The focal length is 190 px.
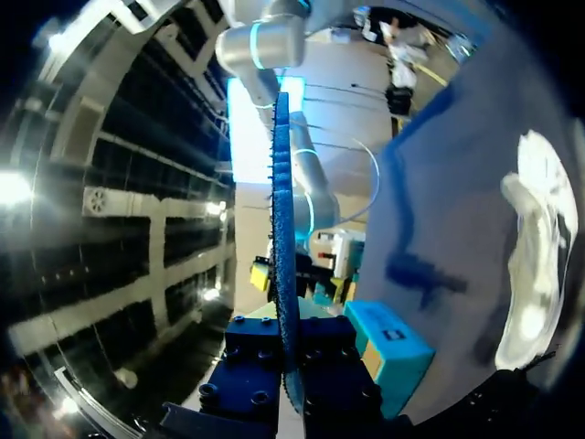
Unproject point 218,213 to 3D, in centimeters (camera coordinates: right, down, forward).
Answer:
(-228.4, -33.1, 578.1)

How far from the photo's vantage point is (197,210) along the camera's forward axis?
4.894m

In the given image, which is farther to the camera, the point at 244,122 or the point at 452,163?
the point at 244,122

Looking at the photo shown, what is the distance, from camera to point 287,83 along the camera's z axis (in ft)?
4.116

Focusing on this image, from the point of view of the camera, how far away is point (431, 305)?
13.40 inches

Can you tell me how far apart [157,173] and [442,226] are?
4.587 metres

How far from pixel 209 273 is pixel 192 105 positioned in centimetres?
483.9

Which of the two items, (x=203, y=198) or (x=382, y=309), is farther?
(x=203, y=198)

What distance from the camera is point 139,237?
3073 millimetres

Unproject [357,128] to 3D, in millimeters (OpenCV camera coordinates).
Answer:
(788, -1122, 1979)

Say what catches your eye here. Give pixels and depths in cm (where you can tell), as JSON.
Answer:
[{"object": "insole", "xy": [281, 248], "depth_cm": 7.6}, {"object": "shoe", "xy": [539, 248]}]

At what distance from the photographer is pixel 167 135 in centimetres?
336.6

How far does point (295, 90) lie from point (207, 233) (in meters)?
4.948

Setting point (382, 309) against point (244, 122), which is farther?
point (244, 122)

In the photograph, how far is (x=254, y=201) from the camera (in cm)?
225.9

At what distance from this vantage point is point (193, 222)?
4.751 meters

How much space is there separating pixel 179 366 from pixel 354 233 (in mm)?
5157

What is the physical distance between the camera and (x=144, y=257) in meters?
3.209
